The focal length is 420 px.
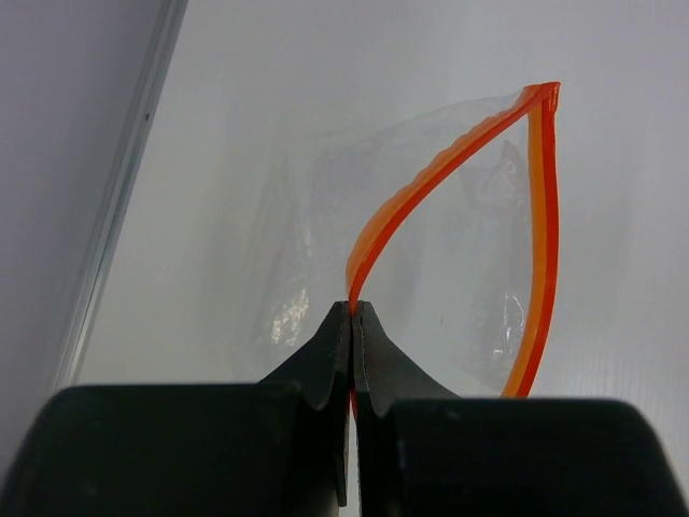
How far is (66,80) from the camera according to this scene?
1.473 feet

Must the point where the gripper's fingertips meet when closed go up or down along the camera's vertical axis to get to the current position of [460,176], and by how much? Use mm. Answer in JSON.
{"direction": "up", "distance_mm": 96}

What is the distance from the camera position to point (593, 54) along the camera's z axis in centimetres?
38.8

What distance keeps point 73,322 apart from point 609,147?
562mm

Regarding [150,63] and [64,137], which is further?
[150,63]

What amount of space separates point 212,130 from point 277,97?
0.260 feet

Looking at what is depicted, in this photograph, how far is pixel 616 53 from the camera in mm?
384

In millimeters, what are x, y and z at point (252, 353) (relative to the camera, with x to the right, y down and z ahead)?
(-92, 89, 397)

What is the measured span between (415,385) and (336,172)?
0.354 m

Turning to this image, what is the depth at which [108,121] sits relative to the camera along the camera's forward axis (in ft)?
1.657

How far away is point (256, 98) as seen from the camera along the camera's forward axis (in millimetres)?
451

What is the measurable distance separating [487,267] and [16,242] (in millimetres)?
467

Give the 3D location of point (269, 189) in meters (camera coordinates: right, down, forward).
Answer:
(-0.081, -0.071, 0.426)

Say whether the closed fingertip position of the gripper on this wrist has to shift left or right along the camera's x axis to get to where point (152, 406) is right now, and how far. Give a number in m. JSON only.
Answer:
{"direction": "left", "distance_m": 0.017}

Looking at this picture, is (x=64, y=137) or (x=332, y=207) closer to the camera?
(x=332, y=207)

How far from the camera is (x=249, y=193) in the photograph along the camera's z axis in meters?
0.430

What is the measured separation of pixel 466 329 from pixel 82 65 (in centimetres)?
49.6

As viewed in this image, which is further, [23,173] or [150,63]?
[150,63]

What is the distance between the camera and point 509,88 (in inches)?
15.63

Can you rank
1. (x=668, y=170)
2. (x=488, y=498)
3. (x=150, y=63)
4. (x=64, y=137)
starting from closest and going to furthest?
(x=488, y=498) → (x=668, y=170) → (x=64, y=137) → (x=150, y=63)

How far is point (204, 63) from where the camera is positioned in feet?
1.558

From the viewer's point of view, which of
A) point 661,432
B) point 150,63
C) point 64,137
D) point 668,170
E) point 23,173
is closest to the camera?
point 661,432

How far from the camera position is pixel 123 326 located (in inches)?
16.90

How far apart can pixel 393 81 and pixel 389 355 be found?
38.6 centimetres

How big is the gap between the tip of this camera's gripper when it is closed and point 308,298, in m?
0.250

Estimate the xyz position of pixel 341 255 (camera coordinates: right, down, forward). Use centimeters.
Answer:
(-0.8, -0.3, 39.7)

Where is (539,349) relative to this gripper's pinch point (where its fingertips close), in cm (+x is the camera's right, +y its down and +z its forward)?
(15.6, 5.5, 19.7)
